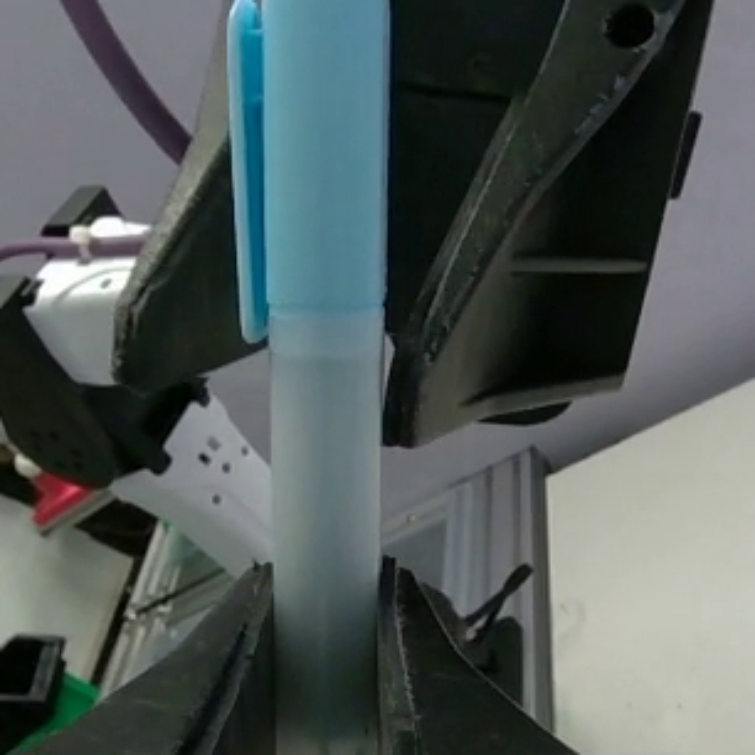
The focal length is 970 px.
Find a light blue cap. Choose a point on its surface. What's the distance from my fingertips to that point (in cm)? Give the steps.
Where the fingertips would meet: pixel (329, 589), depth ≈ 14.9 cm
Light blue cap: pixel (309, 55), depth ≈ 11.1 cm
Ahead = object depth − fingertip depth = 11.1 − 14.9 = -3.8 cm
Right of the fingertips ≈ -0.1 cm
Down from the fingertips ≈ -6.6 cm
Total distance = √(ahead² + right² + down²) = √((-3.8)² + (-0.1)² + (-6.6)²) = 7.6 cm
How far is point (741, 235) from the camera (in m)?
0.734
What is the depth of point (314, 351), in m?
0.121
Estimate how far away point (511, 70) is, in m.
0.165
